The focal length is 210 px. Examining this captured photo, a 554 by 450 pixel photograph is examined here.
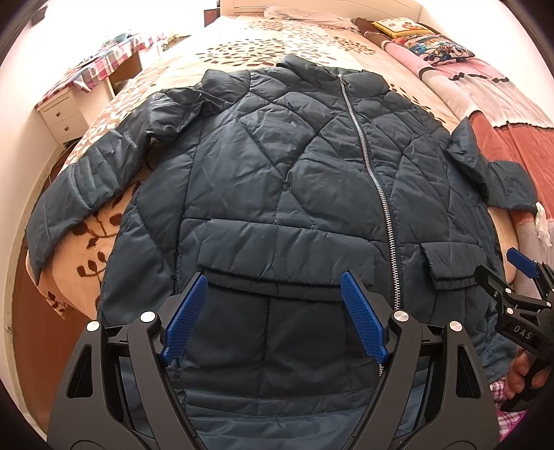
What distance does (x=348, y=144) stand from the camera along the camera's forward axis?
263 millimetres

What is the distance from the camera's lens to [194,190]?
0.192 metres

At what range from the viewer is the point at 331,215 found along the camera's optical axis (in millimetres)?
191

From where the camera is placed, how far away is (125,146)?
0.723ft

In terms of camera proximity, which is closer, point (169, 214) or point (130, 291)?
point (130, 291)

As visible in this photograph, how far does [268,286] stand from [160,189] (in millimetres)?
138

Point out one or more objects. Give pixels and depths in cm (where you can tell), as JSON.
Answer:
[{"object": "bed", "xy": [243, 45], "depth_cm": 53.3}, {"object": "white nightstand", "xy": [62, 114]}, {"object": "dark quilted jacket", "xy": [277, 193], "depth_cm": 19.9}, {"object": "checked-cloth table", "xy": [104, 62]}, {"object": "zipper", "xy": [387, 217], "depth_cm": 20.8}]

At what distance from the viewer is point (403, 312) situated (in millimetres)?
69

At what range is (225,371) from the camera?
132 mm

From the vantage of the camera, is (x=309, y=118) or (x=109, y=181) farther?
(x=309, y=118)

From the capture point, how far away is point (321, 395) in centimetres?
13.4

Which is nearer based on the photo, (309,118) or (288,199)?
(288,199)

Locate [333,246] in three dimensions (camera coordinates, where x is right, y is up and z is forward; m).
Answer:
(0.050, -0.020, 0.173)

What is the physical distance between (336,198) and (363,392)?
0.193m

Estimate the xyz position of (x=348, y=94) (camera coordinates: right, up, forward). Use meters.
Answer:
(0.145, 0.247, 0.339)

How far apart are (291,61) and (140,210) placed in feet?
1.308

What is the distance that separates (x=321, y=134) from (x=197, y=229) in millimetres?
205

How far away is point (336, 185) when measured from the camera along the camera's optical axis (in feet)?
0.681
